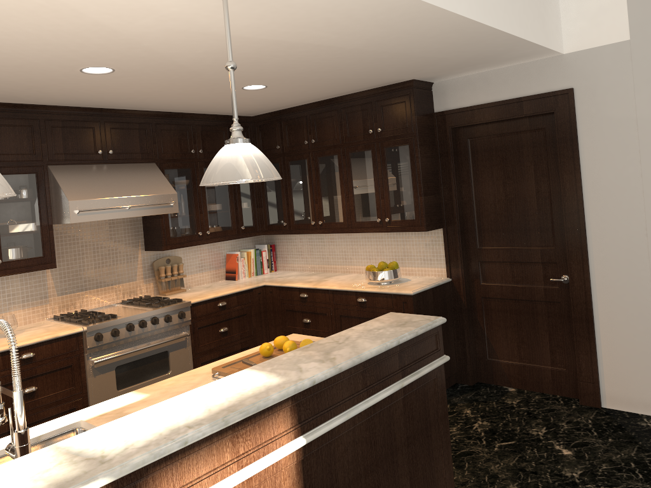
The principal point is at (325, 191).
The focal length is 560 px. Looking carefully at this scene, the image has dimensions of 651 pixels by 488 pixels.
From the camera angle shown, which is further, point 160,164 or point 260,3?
point 160,164

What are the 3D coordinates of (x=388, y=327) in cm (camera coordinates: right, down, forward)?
(29, 63, 259)

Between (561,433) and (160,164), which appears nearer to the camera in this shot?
(561,433)

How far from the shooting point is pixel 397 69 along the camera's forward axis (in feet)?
13.6

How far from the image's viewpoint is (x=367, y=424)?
2.24 metres

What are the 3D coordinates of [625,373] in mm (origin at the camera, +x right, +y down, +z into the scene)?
(2119, 1290, 3968)

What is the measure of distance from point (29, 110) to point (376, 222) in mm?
2901

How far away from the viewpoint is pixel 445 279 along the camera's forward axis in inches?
187

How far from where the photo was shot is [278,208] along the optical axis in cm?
573

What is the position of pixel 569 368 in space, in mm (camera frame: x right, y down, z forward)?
(1865, 1361, 4294)

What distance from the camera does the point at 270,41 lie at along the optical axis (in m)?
3.09

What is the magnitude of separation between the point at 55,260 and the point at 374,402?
121 inches

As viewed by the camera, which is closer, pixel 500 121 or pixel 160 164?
pixel 500 121

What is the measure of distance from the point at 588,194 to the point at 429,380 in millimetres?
2215

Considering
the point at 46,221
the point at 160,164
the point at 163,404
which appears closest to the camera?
the point at 163,404

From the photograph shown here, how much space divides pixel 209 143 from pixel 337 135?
1.28 metres

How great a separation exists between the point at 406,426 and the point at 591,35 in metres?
3.05

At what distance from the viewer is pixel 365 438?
2222mm

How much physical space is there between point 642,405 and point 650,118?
78.2 inches

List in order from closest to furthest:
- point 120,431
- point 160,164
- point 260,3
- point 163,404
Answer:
point 120,431 → point 163,404 → point 260,3 → point 160,164

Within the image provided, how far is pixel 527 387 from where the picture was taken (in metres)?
4.52

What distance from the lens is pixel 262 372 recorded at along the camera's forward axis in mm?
2098

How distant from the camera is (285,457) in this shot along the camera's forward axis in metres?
1.88
